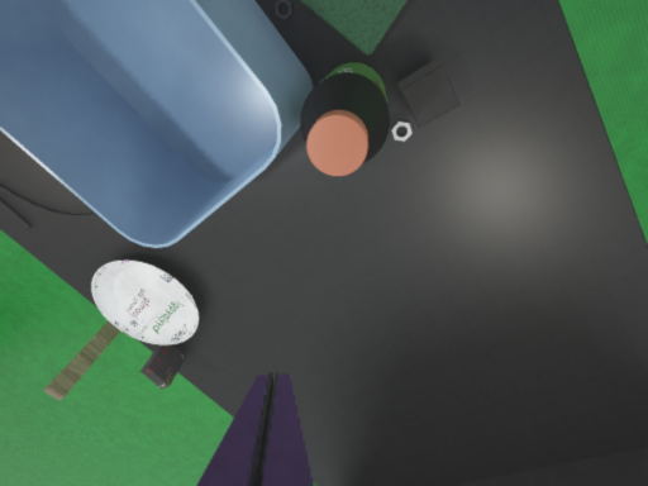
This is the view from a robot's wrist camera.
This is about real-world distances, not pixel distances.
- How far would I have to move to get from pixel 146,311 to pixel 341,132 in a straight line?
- Approx. 43.2 centimetres.
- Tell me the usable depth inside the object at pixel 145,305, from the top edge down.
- Approx. 1.4 centimetres.
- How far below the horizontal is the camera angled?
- Approx. 58 degrees.
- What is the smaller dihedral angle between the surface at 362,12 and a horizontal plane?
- Approx. 0 degrees.
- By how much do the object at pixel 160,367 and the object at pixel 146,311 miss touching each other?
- Approx. 0.9 centimetres.
